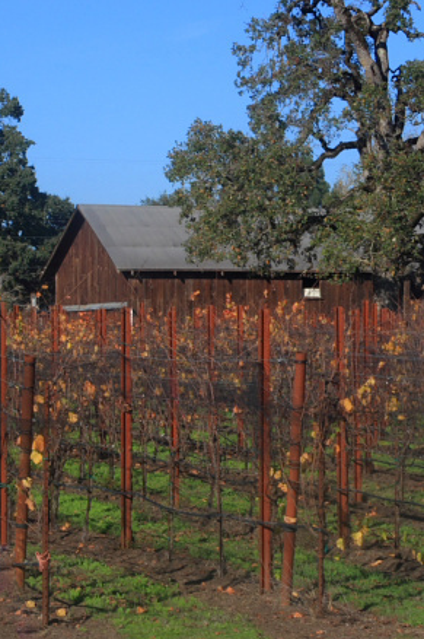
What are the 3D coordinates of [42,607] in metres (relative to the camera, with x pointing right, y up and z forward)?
(-1.22, -2.08, 7.96)

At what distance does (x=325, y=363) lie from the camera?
11163mm

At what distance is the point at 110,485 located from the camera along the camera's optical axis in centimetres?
1316

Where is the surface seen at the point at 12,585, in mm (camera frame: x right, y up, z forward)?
(-1611, -2149, 8902)

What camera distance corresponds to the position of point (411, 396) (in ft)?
38.1

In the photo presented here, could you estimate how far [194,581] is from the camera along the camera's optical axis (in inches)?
364

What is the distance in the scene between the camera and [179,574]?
9.51m

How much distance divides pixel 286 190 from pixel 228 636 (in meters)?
20.9

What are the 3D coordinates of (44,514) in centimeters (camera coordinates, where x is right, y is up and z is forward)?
(-122, -141, 802)

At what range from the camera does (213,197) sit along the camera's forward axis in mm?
28794

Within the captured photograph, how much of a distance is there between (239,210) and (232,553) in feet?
60.7

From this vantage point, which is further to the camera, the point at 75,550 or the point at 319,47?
the point at 319,47

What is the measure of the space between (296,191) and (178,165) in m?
3.29

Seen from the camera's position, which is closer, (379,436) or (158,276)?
(379,436)

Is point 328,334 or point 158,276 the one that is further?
point 158,276

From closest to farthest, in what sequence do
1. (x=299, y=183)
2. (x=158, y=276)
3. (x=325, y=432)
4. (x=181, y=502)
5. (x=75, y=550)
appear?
(x=325, y=432) → (x=75, y=550) → (x=181, y=502) → (x=299, y=183) → (x=158, y=276)

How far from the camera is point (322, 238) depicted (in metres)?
27.7

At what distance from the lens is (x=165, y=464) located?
1343 cm

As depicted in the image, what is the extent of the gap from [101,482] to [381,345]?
12.7ft

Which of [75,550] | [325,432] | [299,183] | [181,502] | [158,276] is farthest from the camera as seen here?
[158,276]

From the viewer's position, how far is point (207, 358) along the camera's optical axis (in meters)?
10.4

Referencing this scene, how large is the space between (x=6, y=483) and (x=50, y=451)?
4.03 feet

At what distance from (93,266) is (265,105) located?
1010 centimetres
